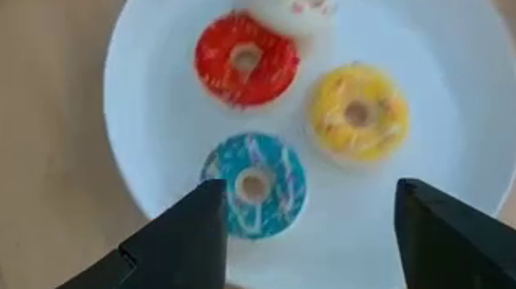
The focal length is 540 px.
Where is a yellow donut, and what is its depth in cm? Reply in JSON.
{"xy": [360, 109], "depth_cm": 25.2}
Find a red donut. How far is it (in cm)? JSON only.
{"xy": [247, 59], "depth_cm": 25.5}
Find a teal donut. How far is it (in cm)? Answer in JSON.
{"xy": [253, 161], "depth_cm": 23.7}
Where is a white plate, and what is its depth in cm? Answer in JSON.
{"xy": [423, 27], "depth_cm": 28.0}
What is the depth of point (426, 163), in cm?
26.1
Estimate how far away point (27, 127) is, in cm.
25.0
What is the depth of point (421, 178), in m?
0.259
